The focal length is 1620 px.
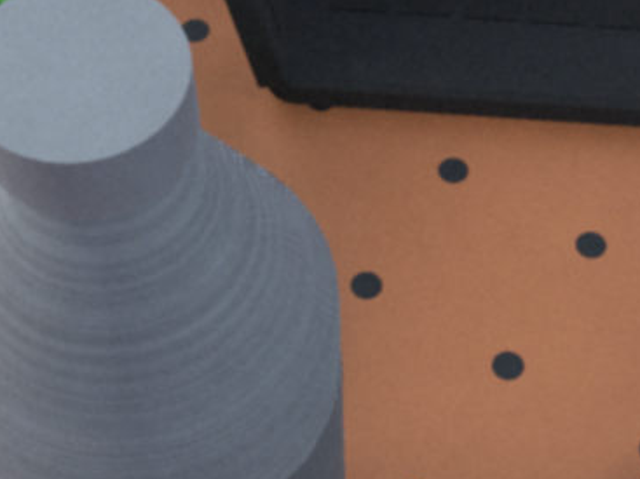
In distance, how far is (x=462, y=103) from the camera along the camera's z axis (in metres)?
0.46

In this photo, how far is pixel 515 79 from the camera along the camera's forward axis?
455 millimetres

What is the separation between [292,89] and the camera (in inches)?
18.06

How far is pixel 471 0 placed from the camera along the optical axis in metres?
0.47

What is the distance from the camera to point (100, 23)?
8.61 inches

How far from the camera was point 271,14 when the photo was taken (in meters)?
0.44
